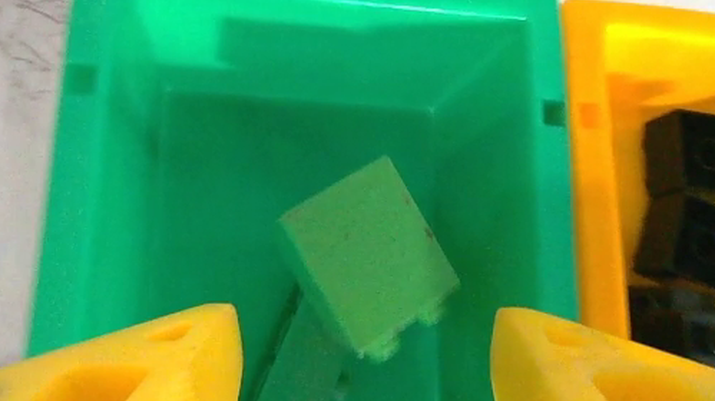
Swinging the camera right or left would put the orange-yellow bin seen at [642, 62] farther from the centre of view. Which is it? left
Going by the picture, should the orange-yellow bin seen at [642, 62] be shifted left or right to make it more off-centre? right
